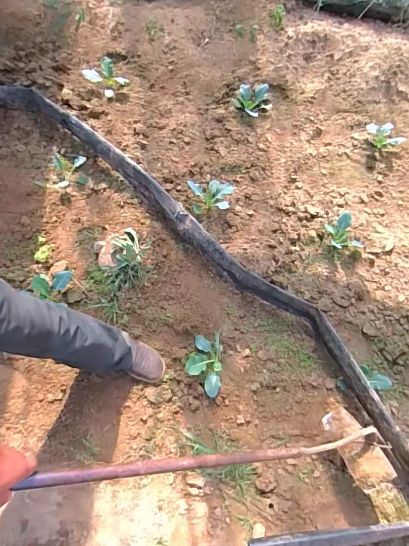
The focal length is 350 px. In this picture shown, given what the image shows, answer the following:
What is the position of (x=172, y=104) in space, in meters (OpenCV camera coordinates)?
(-0.149, -0.783, 1.639)

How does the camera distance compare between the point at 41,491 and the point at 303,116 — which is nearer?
the point at 41,491

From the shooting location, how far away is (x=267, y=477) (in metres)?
1.09

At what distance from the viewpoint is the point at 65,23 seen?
1737 millimetres

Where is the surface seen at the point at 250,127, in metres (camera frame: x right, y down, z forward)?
(0.201, -0.639, 1.557)

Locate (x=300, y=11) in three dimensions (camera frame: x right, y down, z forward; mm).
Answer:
(464, -1263, 1704)

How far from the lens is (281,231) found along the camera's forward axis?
1.39m

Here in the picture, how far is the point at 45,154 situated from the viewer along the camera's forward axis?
4.926 ft

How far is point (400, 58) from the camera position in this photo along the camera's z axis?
1.56 meters

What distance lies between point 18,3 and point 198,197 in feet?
4.84

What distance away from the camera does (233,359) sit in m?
1.23

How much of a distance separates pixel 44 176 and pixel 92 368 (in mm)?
870

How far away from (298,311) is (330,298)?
0.490ft

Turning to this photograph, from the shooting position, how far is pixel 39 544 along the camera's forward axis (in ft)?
3.22

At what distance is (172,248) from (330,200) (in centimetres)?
67.6

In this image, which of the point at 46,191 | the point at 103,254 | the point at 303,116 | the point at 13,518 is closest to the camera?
the point at 13,518

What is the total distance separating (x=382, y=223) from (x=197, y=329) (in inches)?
33.24

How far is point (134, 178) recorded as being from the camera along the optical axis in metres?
1.40

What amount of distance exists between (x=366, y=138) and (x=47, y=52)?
1.56 metres

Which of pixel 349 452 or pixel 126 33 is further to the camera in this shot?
pixel 126 33

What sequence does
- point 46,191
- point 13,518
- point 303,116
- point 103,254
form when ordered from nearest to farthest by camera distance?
point 13,518
point 103,254
point 46,191
point 303,116

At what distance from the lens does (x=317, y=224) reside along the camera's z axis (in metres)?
1.39

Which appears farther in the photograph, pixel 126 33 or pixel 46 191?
pixel 126 33
